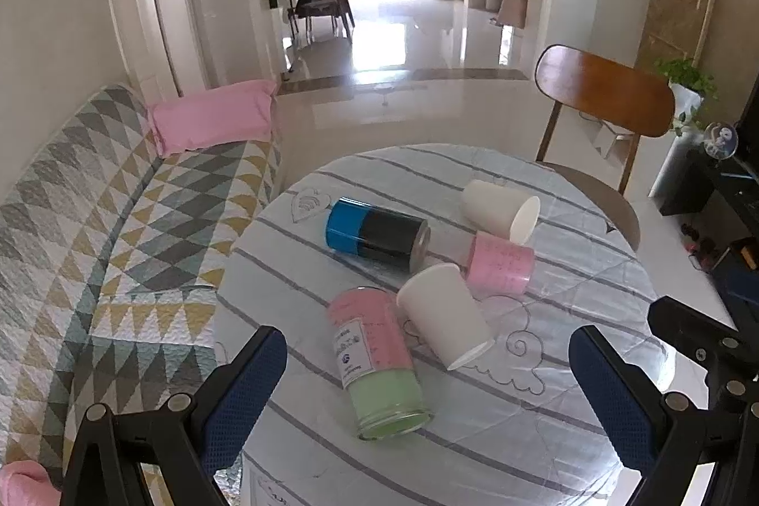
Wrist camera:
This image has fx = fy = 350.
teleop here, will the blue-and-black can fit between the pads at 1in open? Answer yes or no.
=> No.
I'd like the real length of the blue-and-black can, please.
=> 4.7in.
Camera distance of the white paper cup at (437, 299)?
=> 12.5in.
